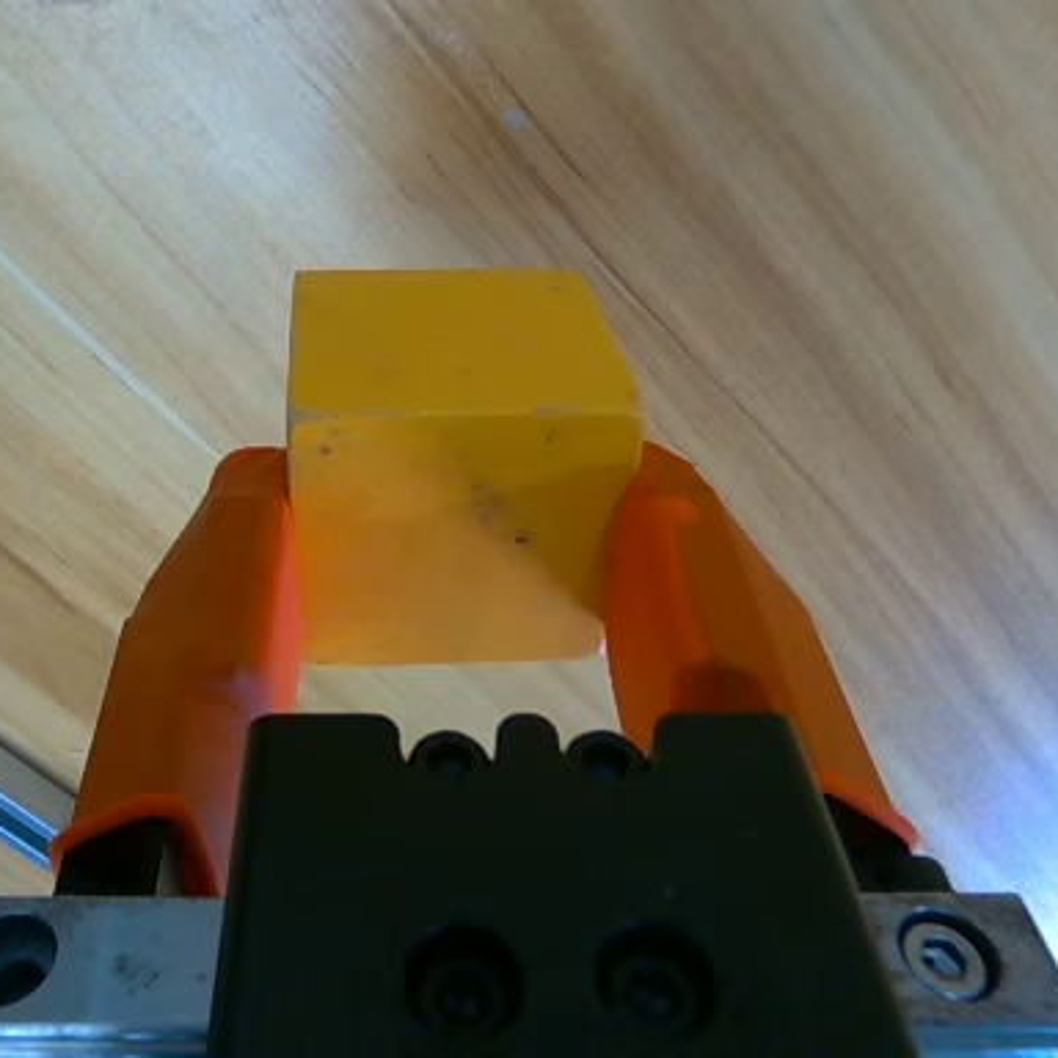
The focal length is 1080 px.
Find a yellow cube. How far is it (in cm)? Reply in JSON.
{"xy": [464, 403], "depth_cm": 12.6}
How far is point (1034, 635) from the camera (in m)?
0.274
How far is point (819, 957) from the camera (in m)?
0.066
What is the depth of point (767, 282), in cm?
22.6
